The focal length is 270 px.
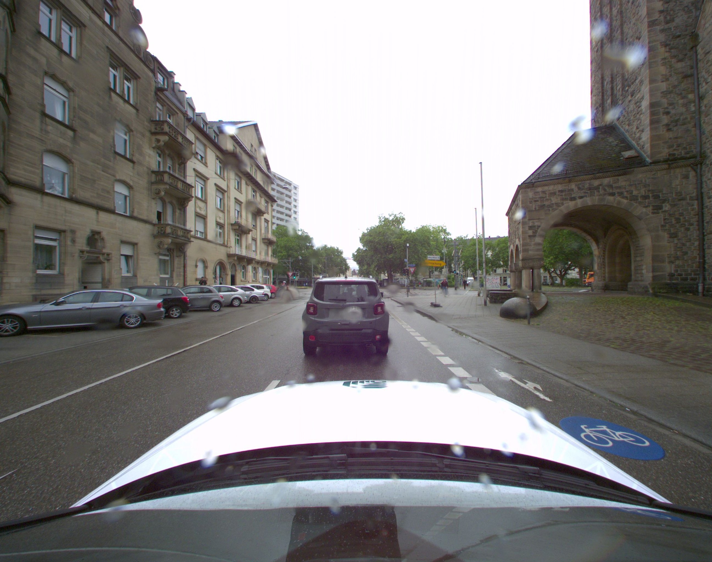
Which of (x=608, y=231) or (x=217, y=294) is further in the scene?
(x=608, y=231)

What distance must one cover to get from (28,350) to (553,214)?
21.0 metres

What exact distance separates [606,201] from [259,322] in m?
17.9

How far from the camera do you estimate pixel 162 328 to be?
10.2 metres

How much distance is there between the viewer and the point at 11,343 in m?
7.37

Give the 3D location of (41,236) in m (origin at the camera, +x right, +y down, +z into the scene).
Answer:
(-14.74, -1.98, 12.30)

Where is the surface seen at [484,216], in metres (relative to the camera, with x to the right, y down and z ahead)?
(6.73, -3.38, 14.55)

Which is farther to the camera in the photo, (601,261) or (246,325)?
(601,261)

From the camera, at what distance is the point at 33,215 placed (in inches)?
465

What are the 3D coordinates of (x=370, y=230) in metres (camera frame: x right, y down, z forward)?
(2.78, -13.72, 76.17)

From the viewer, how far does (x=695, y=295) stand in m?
10.7

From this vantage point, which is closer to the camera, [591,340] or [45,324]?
[591,340]

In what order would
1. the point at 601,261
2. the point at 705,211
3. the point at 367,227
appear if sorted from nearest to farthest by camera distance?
the point at 705,211 → the point at 601,261 → the point at 367,227

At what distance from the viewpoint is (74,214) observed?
44.4 feet

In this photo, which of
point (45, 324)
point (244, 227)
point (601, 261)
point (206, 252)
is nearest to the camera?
point (45, 324)

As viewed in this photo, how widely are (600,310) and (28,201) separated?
24002 mm

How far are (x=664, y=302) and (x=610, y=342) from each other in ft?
26.0

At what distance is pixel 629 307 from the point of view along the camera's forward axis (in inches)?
408

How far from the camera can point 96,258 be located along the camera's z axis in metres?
15.3

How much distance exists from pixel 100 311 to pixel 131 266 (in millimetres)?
10210

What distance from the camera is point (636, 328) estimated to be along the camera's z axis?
287 inches

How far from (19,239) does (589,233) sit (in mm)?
31451

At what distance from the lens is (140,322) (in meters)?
9.97
